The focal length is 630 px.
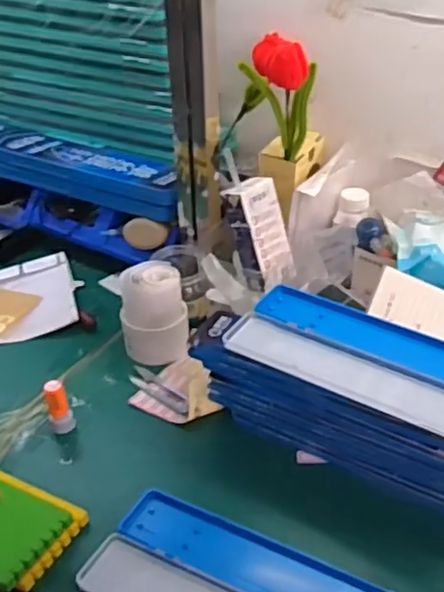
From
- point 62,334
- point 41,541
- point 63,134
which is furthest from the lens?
point 63,134

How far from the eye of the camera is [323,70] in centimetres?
80.8

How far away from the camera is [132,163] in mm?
906

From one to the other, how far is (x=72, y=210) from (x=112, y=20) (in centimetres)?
26.5

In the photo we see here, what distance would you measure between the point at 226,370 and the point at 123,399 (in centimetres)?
15.0

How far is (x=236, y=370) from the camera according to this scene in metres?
0.630

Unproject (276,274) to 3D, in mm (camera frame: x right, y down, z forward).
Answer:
(69, -25, 773)

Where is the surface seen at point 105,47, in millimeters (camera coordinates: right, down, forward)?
(-151, -331, 892)

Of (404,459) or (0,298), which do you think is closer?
(404,459)

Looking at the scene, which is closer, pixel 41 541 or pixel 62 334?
pixel 41 541

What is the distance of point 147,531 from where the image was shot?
0.574 meters

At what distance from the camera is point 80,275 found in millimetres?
916

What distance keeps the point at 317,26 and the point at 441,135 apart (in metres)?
0.204

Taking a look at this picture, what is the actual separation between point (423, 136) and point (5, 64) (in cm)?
64.9

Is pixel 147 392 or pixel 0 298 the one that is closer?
pixel 147 392

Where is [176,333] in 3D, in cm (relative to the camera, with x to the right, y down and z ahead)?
(-5.1, 4.6, 75.9)

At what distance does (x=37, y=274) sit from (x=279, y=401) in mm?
436

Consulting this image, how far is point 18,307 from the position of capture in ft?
2.809

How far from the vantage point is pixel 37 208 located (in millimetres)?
975

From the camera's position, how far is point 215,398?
26.91 inches

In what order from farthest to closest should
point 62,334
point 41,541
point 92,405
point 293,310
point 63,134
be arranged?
point 63,134, point 62,334, point 92,405, point 293,310, point 41,541

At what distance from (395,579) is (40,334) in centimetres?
50.7

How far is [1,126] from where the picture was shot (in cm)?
104.6
